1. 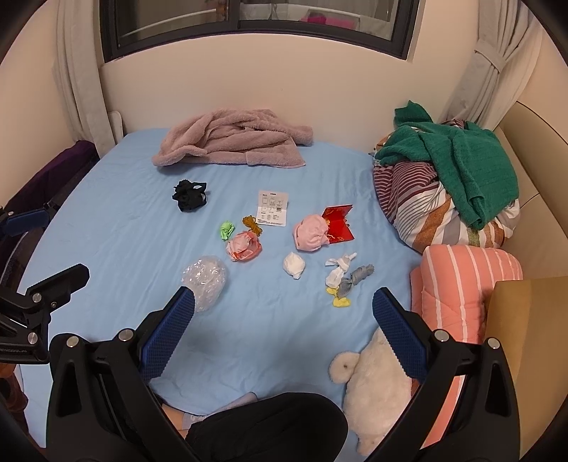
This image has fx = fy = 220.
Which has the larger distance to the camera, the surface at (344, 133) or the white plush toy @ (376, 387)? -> The surface at (344, 133).
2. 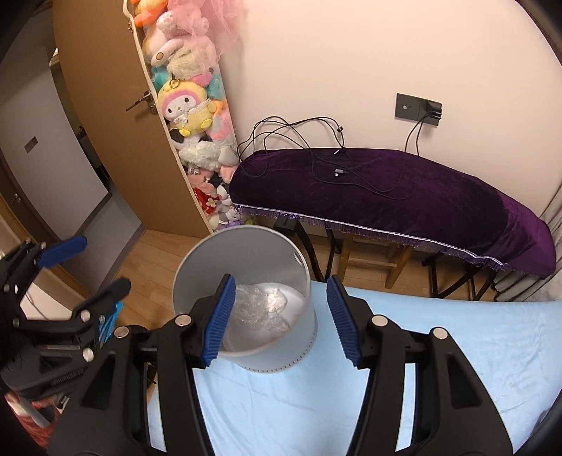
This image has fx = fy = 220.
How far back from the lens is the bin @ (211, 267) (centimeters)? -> About 40.9cm.
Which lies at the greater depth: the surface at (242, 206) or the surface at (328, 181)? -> Looks like the surface at (242, 206).
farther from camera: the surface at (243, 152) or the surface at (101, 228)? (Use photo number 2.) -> The surface at (101, 228) is farther.
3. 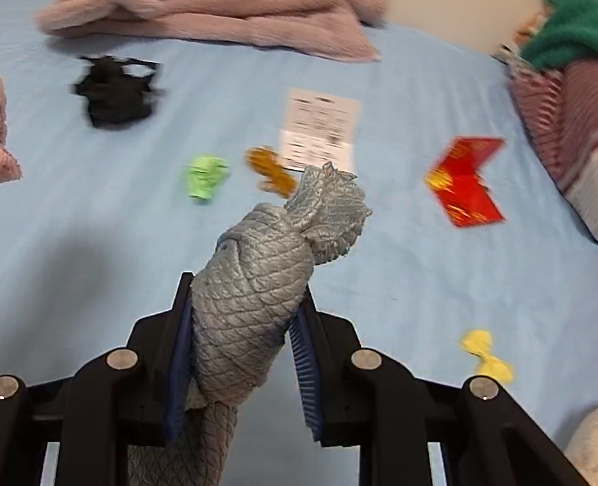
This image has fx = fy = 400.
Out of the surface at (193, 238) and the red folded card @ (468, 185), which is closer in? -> The surface at (193, 238) is in front.
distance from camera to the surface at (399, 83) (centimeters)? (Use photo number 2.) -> The surface at (399, 83) sits about 51.1cm away.
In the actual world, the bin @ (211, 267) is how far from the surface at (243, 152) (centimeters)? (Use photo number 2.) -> Roughly 60.9cm in a straight line.
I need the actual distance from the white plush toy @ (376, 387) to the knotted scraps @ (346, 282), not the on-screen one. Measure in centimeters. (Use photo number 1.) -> Just about 27.5cm.
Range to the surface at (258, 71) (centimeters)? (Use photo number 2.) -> Estimated at 63.1cm.
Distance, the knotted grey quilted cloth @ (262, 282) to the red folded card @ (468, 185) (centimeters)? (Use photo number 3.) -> 45.1cm or so.
